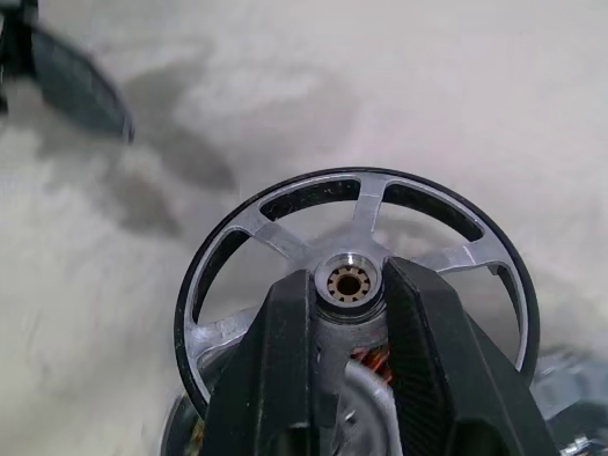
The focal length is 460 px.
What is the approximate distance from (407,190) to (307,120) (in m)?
0.186

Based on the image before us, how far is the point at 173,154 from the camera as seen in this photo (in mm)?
289

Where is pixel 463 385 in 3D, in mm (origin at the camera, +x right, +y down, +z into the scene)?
(21, 21, 61)

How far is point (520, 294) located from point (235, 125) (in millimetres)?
231

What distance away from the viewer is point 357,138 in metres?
0.282

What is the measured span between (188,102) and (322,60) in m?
0.102

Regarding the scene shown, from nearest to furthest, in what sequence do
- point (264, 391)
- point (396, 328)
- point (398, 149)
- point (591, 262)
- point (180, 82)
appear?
point (264, 391) < point (396, 328) < point (591, 262) < point (398, 149) < point (180, 82)

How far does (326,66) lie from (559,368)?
25.3 centimetres

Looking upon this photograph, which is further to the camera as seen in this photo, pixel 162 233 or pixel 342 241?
pixel 162 233

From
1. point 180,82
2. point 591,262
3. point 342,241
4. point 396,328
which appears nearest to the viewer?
point 396,328

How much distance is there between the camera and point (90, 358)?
20.5 cm

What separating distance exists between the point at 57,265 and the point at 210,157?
0.105 meters

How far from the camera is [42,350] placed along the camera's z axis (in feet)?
0.688

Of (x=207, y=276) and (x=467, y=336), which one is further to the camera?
(x=207, y=276)

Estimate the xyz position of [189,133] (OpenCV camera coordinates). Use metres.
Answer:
(-0.074, -0.061, 0.300)

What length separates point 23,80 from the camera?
19.6 cm

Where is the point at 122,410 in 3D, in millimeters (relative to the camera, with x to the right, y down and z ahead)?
(-75, 76, 188)

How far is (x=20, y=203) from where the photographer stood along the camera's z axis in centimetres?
27.4

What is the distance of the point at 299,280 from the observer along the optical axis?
87 millimetres

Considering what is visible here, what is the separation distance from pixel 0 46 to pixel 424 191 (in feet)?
0.587

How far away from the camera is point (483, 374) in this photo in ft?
0.205

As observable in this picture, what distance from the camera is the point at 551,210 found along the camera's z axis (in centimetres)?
23.2

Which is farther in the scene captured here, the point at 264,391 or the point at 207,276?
the point at 207,276
